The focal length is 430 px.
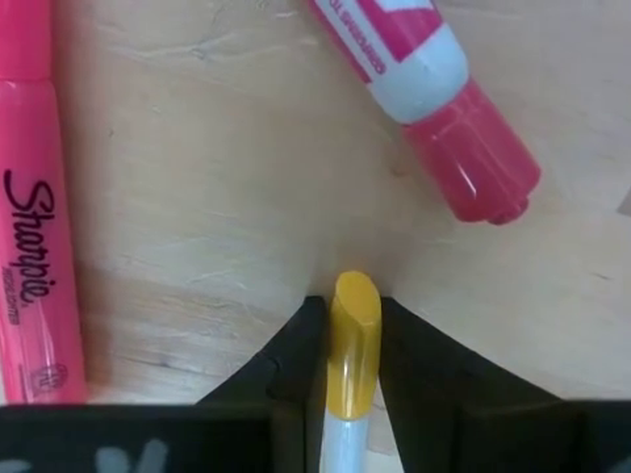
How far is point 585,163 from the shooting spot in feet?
0.292

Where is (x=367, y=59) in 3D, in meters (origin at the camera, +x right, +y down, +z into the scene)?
(0.009, -0.029, 0.071)

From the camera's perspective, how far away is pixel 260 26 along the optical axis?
79 millimetres

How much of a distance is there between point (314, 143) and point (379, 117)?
14 mm

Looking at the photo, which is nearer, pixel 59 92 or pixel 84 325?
pixel 59 92

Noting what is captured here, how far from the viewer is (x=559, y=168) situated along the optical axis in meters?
0.090

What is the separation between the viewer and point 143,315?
0.107m

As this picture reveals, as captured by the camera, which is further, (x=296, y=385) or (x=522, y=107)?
(x=522, y=107)

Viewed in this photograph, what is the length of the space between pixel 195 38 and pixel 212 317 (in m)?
0.063

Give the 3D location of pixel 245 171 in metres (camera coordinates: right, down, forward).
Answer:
(-0.015, -0.014, 0.090)

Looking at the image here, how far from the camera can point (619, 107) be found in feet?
0.277

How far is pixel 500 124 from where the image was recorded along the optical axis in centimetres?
7.6

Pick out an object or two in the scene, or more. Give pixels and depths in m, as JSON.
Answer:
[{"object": "yellow-capped marker", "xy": [350, 322], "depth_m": 0.093}]

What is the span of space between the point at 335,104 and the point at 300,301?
4.7 centimetres

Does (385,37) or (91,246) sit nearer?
(385,37)

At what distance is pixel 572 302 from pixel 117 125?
4.40 inches

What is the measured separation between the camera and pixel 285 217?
95 mm

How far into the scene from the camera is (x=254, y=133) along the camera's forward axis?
0.087 metres
